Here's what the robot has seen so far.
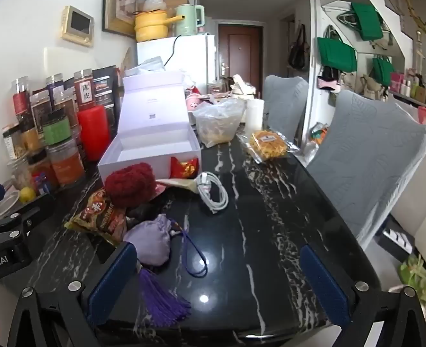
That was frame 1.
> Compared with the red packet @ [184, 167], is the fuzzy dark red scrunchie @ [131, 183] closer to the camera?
yes
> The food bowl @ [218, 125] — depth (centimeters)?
53.1
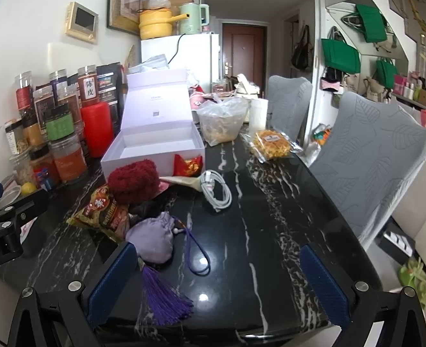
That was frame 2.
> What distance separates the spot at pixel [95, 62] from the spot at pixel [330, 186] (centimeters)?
110.4
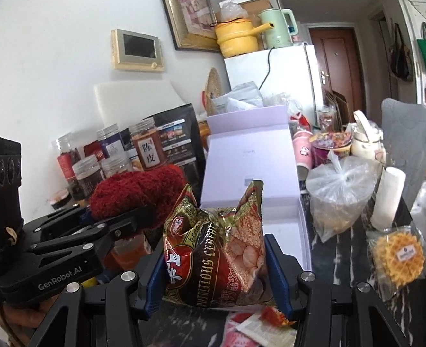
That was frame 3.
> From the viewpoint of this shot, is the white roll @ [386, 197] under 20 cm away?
no
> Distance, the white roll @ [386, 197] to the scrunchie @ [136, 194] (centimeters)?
40.0
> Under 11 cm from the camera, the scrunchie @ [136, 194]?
no
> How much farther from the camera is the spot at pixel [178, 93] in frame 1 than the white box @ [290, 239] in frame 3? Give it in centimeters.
29.9
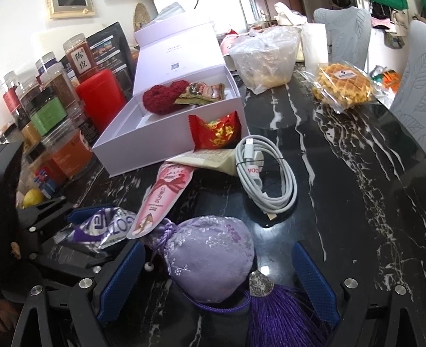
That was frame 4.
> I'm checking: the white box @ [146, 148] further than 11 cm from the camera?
yes
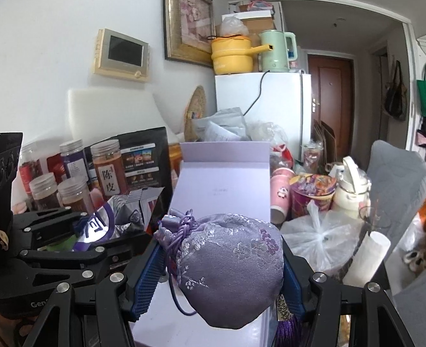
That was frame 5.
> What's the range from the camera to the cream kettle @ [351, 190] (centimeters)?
39.2
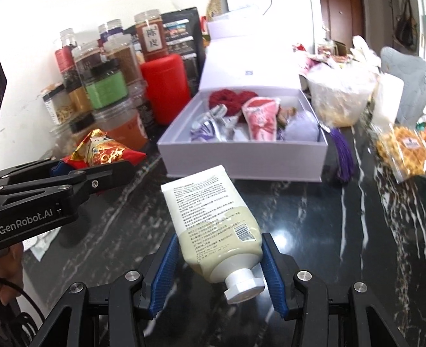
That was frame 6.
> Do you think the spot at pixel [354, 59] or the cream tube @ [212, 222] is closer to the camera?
cream tube @ [212, 222]
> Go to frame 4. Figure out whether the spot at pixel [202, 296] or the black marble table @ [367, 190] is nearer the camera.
spot at pixel [202, 296]
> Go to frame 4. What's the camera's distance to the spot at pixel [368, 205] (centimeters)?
13.3
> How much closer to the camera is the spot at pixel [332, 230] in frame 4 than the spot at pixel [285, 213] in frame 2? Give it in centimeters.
17.9
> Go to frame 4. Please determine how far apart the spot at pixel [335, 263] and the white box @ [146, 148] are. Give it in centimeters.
25.1
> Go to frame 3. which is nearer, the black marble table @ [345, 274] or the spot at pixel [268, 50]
black marble table @ [345, 274]
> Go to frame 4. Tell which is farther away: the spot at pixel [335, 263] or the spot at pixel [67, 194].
spot at pixel [67, 194]
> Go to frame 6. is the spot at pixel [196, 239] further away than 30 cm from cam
no
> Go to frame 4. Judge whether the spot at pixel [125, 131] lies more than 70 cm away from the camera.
no
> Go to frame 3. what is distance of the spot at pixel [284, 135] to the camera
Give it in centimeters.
48.2
